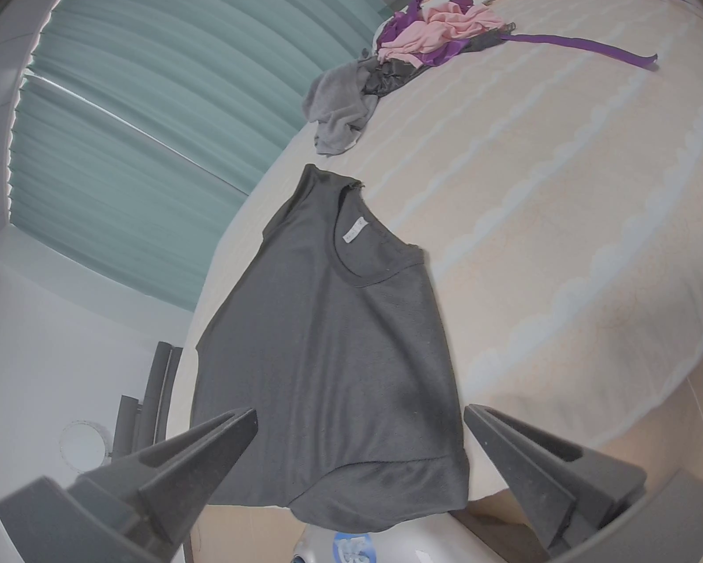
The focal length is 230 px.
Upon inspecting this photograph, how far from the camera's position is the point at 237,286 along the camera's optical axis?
50.6 centimetres

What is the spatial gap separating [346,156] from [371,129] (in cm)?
6.8

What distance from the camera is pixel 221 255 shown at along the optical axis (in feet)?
3.540

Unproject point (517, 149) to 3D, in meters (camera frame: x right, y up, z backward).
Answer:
(0.134, 0.110, -0.147)

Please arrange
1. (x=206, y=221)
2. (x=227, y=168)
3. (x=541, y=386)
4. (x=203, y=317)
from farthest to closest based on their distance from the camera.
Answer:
(x=206, y=221), (x=227, y=168), (x=203, y=317), (x=541, y=386)

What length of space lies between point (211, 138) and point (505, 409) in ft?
6.161

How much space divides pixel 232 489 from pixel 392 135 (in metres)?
0.552

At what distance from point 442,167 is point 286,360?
0.855 feet

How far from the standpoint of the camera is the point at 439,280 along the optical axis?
0.154 meters

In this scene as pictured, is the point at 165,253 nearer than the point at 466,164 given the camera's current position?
No

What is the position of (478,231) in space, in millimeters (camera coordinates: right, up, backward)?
(89, 36, -146)

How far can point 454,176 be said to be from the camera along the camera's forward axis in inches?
7.26

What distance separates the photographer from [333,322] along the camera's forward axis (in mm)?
214

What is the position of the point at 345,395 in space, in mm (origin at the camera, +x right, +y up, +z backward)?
(-5, -88, -166)

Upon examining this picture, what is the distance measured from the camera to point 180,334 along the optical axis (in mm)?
2127

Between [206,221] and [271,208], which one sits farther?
[206,221]

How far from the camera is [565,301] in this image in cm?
9.0

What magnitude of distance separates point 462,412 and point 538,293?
7.8 centimetres

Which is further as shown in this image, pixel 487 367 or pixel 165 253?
pixel 165 253

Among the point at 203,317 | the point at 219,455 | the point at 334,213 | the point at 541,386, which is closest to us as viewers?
the point at 219,455

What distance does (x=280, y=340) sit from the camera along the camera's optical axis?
0.270 metres

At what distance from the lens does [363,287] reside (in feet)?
0.671

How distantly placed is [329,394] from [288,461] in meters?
0.086
